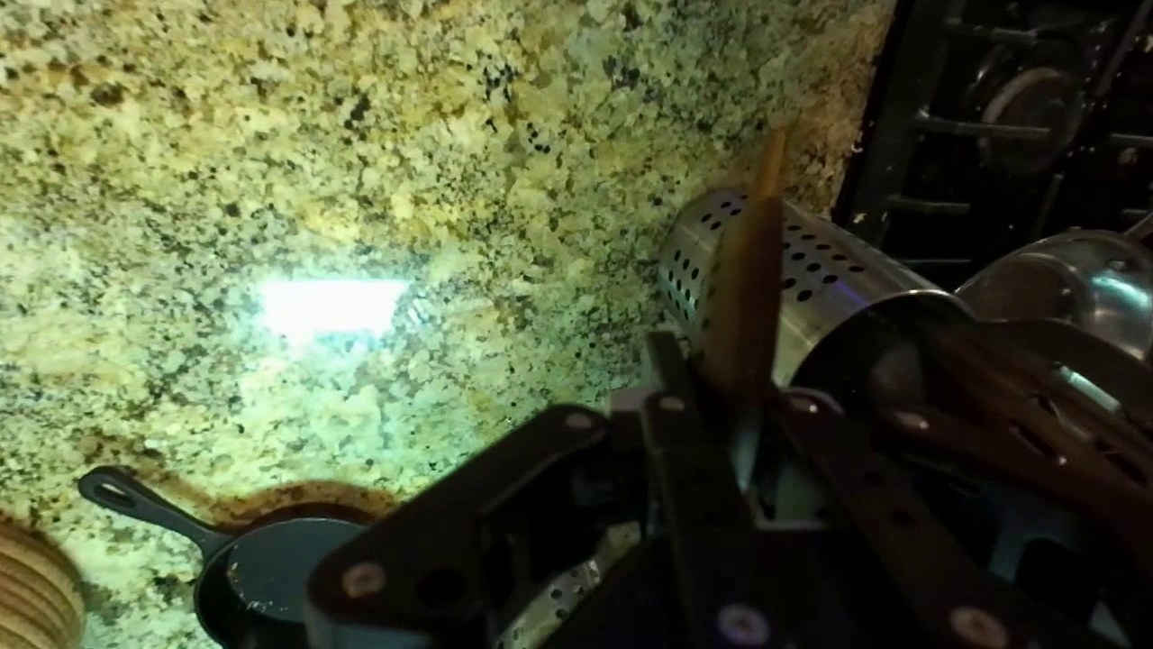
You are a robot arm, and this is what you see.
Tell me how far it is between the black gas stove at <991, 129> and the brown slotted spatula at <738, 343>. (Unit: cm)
roughly 46.5 cm
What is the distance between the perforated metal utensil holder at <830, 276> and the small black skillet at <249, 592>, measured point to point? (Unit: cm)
Estimated: 48.6 cm.
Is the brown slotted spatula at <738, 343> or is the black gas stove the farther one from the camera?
The black gas stove is further away.
